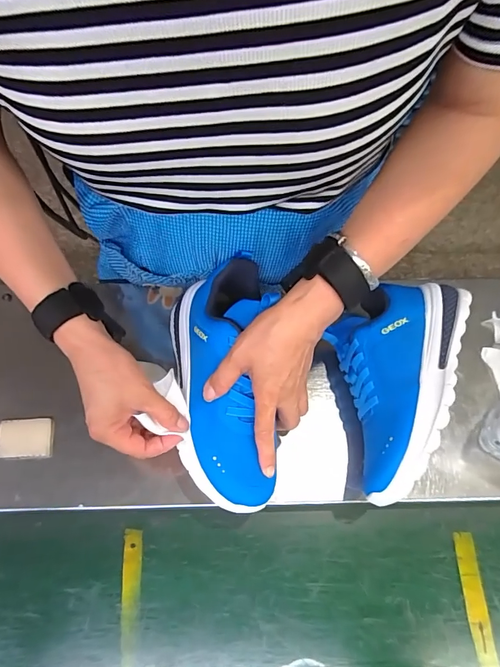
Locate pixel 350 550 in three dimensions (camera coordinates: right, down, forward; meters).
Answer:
(0.105, 0.231, 0.393)

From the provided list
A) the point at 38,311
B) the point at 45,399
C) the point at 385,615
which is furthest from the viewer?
the point at 45,399

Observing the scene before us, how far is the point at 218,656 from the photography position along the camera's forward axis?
0.335 m

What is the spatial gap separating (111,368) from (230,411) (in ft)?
0.354

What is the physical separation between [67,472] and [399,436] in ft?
1.072

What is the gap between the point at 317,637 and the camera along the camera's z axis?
0.347 meters

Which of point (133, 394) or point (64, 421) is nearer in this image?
point (133, 394)

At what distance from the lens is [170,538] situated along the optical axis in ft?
1.269

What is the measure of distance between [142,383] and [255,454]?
0.117 meters

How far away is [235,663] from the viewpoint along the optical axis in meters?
0.334

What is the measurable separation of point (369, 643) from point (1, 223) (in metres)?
0.483

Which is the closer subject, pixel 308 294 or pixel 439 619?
pixel 308 294

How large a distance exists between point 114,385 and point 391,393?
24.4 centimetres

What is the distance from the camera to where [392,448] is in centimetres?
34.1

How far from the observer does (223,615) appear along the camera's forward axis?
0.354 metres

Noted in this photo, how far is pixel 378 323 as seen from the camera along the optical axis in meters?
0.408

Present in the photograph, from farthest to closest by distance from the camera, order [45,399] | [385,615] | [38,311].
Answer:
[45,399]
[385,615]
[38,311]

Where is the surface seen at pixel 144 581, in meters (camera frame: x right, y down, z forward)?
(-0.107, 0.252, 0.365)

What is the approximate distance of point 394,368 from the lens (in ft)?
1.251

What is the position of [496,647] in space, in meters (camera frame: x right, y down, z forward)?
(0.237, 0.305, 0.351)

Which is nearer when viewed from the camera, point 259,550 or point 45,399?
point 259,550

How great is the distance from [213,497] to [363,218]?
0.854 ft

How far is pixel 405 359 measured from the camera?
1.255 ft
